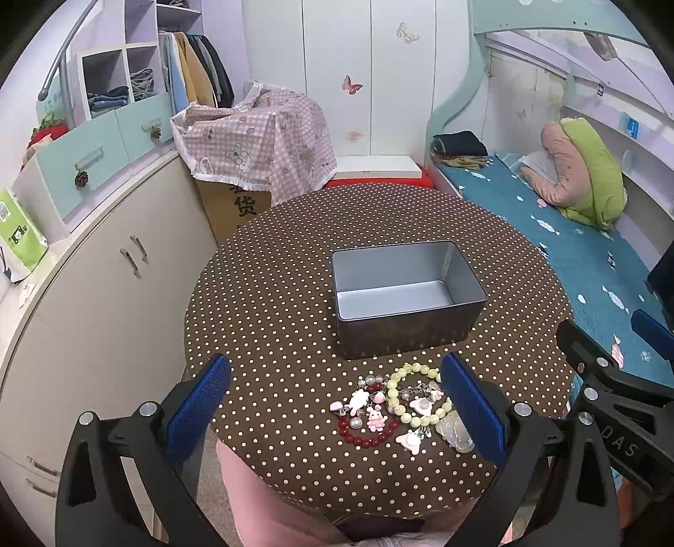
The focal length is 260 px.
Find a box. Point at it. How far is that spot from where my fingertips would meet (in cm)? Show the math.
Where the fingertips would meet: pixel (337, 350), depth ≈ 13.1 cm
Box: pixel (405, 297), depth ≈ 31.4 cm
Ahead = object depth − fingertip depth = 31.4 − 13.1 = 18.3 cm
Right of the fingertips ≈ 8.3 cm
Down from the fingertips ≈ -1.6 cm
Total distance = √(ahead² + right² + down²) = √(18.3² + 8.3² + (-1.6)²) = 20.2 cm
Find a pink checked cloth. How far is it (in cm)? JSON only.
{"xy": [270, 143], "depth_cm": 85.6}
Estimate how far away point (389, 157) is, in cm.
159.6
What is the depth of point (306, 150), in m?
1.111
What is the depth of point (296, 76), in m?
1.225
